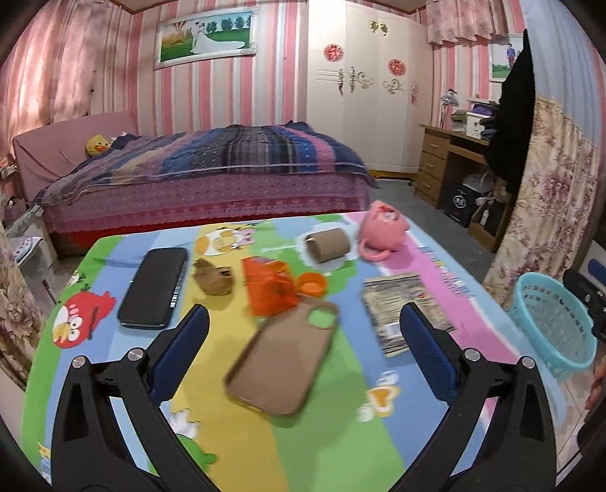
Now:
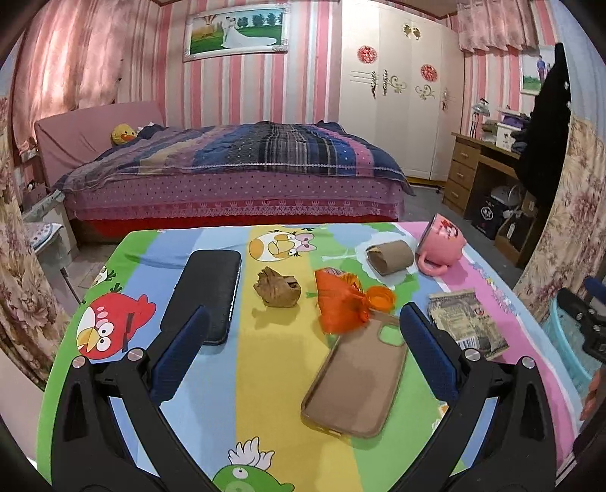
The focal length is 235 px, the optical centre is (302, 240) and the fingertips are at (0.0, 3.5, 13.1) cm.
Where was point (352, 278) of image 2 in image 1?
[282, 266]
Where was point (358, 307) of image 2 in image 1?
[283, 292]
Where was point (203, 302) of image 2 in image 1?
[152, 293]
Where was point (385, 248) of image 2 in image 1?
[320, 236]
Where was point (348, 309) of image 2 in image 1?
[274, 293]
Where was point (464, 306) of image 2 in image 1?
[403, 289]
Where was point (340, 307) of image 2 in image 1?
[265, 292]
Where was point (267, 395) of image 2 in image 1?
[197, 372]
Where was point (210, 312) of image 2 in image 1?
[156, 302]
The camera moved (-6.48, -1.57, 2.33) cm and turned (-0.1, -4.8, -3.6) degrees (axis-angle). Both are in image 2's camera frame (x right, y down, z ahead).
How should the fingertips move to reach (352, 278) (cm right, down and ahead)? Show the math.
Same point in image 1: (282, 266)
Lens distortion: small
With the camera's turn undone = (282, 266) rotated by (0.1, 4.8, 3.6) degrees = (300, 265)
Shift in x = 300 − 352 = -52 px
Pixels from centre = 300 − 302 = -2 px
Depth = (focal length × move right − pixels from centre × move ahead) ÷ shift = (235 × (-6.48) − (-2) × 2.33) ÷ (-52) = (-1522.8 − (-4.66)) ÷ (-52) = -1518.14 ÷ (-52) = 29.2 cm
Right of the camera = (x − centre x) × depth ÷ focal length = (352 − 302) × 29.2 ÷ 235 = 6.2 cm
Down from the camera = (y − centre y) × depth ÷ focal length = (278 − 240) × 29.2 ÷ 235 = 4.7 cm
Offset = (right, down, depth) − fingertips = (6.2, 4.7, 29.2) − (0.0, 3.5, 13.1) = (6.2, 1.2, 16.1) cm
Is that point where the fingertips would close? no
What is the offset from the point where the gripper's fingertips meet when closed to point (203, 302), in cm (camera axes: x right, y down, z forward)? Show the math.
Same point in image 1: (152, 293)
Lens distortion: too large to triangulate
Estimated depth ≈ 25.2 cm
Right of the camera ≈ -11.7 cm
Down from the camera ≈ 7.2 cm
Offset = (right, down, depth) − fingertips = (-11.7, 7.2, 25.2) − (0.0, 3.5, 13.1) = (-11.7, 3.7, 12.1) cm
Is that point where the fingertips would close? no
